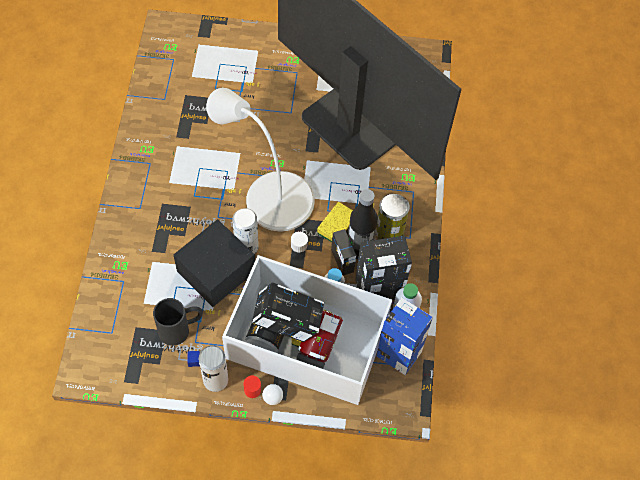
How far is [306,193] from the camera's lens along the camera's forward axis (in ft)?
7.548

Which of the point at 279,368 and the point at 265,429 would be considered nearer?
the point at 279,368

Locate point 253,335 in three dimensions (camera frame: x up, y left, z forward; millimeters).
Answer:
(-199, 139, 2068)

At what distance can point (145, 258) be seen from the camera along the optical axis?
7.306 ft

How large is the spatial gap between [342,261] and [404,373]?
277mm

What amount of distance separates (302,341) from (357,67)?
608 millimetres

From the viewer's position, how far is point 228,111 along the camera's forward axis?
7.005 ft

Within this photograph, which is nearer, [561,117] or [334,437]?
[334,437]

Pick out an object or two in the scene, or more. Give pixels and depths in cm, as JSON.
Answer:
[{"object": "jar", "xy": [321, 341], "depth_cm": 203.9}, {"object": "sponge", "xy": [335, 221], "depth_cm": 225.8}]

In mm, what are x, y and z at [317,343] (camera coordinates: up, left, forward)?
(-213, 5, 2038)

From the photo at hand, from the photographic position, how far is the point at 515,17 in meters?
3.550

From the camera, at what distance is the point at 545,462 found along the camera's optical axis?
2777 millimetres

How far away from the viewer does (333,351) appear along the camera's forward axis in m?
2.131

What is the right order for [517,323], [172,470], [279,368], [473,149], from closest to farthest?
[279,368]
[172,470]
[517,323]
[473,149]

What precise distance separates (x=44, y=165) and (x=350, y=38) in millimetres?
1417

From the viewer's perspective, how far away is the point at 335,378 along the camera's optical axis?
1.992 metres

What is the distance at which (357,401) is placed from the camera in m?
2.061

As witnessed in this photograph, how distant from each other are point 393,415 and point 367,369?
14.6 cm
